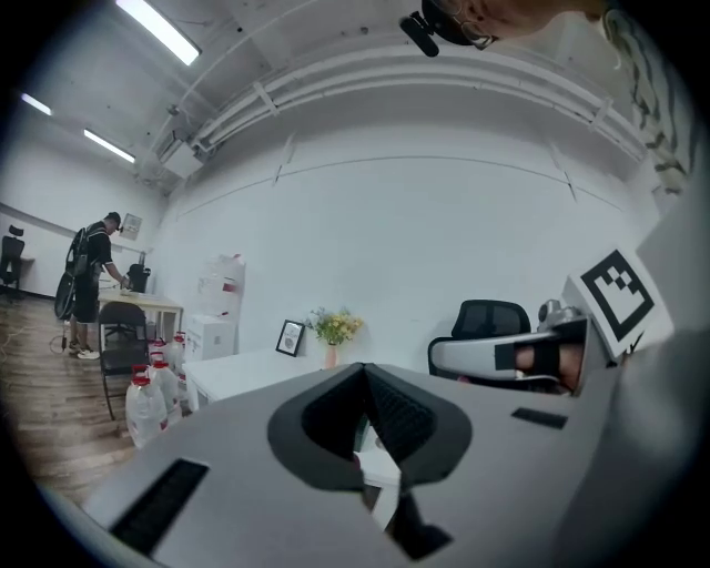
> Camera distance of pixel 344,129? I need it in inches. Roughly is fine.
roughly 49 in
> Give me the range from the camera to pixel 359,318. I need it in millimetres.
roughly 874 mm
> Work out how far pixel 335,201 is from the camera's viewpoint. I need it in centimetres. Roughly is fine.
roughly 109 cm
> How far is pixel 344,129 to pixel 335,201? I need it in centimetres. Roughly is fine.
roughly 88 cm
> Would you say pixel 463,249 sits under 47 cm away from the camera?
nope
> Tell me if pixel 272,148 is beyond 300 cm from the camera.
nope
